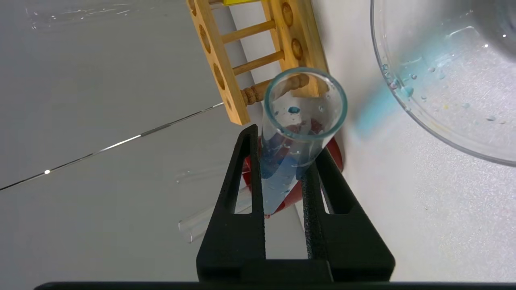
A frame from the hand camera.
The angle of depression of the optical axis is 13 deg.
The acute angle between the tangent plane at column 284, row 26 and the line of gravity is 86 deg.
